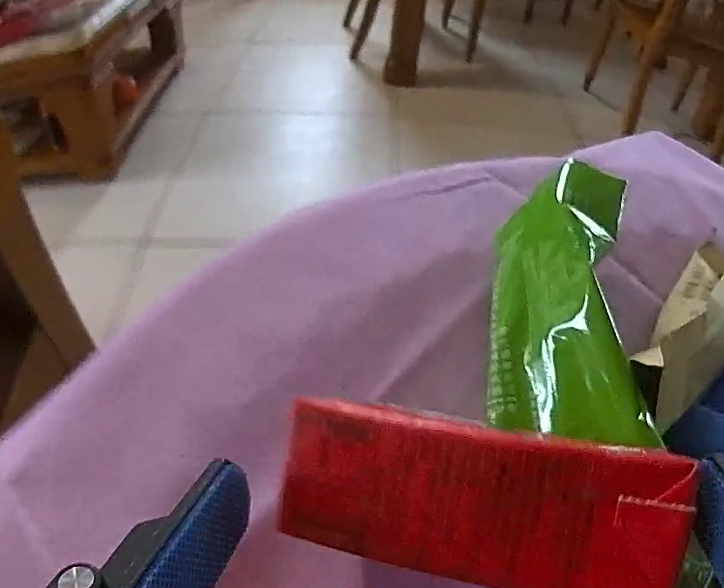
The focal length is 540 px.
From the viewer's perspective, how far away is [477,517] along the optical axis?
97 mm

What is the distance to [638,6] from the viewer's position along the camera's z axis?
4.817ft

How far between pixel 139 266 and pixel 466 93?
1.225m

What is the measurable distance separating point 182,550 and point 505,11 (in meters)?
2.862

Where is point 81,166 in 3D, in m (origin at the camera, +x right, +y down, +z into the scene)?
(-0.836, -0.373, 1.402)

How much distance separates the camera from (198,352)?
0.697 feet

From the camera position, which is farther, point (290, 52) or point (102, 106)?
point (290, 52)

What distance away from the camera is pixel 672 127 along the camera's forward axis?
69.24 inches

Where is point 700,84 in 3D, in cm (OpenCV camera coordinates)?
(147.6, -98.7, 195.6)

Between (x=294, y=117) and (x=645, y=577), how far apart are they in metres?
1.699

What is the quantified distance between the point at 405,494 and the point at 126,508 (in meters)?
0.117

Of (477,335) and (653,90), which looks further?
(653,90)

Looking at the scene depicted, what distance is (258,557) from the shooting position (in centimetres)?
15.6

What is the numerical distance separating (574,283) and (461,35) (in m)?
2.298

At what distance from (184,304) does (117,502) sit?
9.1 centimetres

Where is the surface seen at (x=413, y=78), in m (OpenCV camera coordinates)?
(0.157, -0.760, 1.790)

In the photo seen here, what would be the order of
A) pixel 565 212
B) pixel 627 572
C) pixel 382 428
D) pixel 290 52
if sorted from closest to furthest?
pixel 627 572 < pixel 382 428 < pixel 565 212 < pixel 290 52

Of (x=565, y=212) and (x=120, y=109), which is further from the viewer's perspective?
(x=120, y=109)

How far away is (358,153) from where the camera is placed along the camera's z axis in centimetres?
152.0

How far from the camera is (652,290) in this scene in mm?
238

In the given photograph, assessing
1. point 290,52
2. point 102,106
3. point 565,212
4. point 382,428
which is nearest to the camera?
point 382,428

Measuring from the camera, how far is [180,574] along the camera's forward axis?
82 mm

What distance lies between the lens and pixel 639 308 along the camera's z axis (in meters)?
0.231
